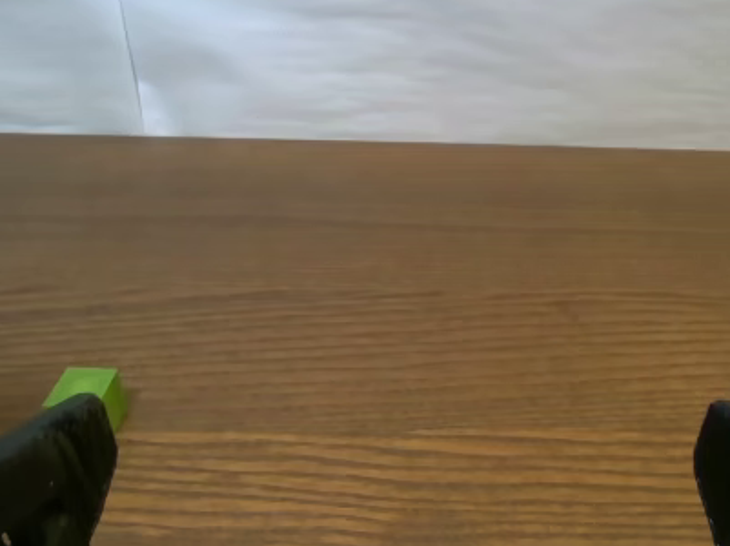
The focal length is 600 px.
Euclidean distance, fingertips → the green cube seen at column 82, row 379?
approx. 26.4 cm
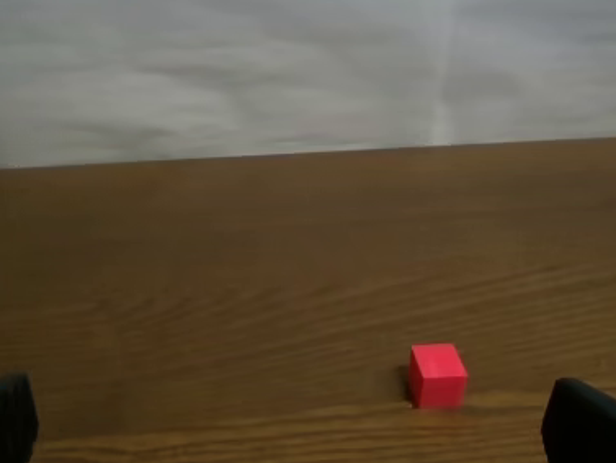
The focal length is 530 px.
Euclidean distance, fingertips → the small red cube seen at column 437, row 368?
approx. 23.6 cm
